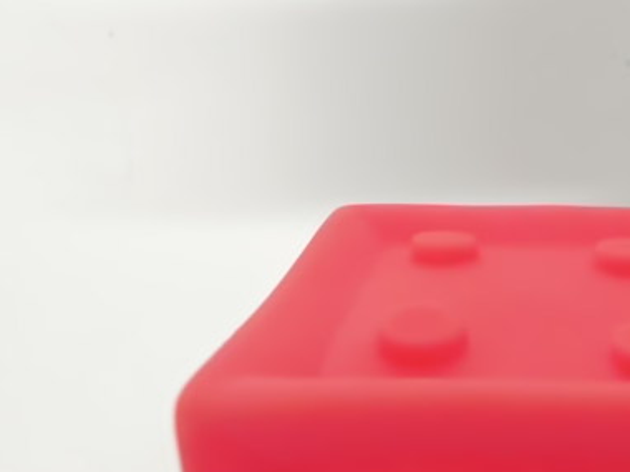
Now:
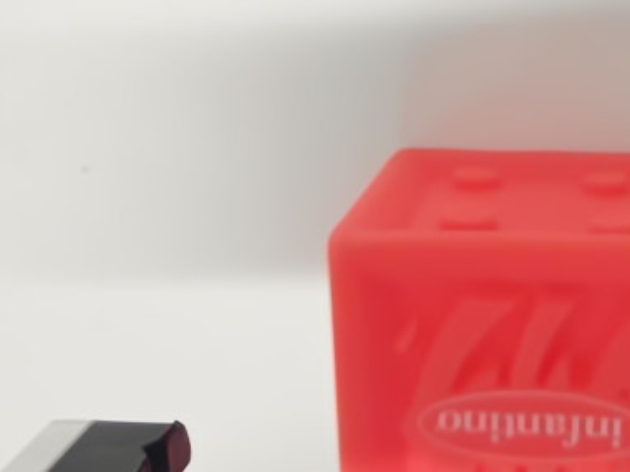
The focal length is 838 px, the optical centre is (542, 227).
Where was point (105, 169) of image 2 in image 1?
[127, 31]
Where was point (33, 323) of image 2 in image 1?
[70, 175]
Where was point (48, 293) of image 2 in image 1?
[82, 147]
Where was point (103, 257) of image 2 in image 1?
[128, 112]
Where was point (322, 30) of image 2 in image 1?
out of view
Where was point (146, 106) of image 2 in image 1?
out of view
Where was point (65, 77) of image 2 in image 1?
out of view
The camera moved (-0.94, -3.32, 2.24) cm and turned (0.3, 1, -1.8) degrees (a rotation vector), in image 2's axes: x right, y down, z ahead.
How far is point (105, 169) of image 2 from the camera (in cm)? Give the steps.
Same point in image 1: (127, 31)
Lens distortion: small
With the camera's turn undone = (127, 31) rotated by (-0.3, -1, 1.8) degrees = (116, 21)
Parallax in y = 21 - 169 = -148 px
Pixels from centre = 21 - 227 = -206 px
Depth = (focal length * move down - pixels from centre * move ahead) / parallax = (838 * (-3.32) - (-206) * 2.24) / (-148) = (-2782.16 - (-461.44)) / (-148) = -2320.72 / (-148) = 15.7 cm
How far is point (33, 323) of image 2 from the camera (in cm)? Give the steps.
Same point in image 1: (70, 175)
Lens distortion: small
With the camera's turn undone = (70, 175) rotated by (-0.3, -1, 1.8) degrees = (53, 164)
Parallax in y = 164 - 323 = -159 px
Pixels from centre = 164 - 227 = -63 px
Depth = (focal length * move down - pixels from centre * move ahead) / parallax = (838 * (-3.32) - (-63) * 2.24) / (-159) = (-2782.16 - (-141.12)) / (-159) = -2641.04 / (-159) = 16.6 cm
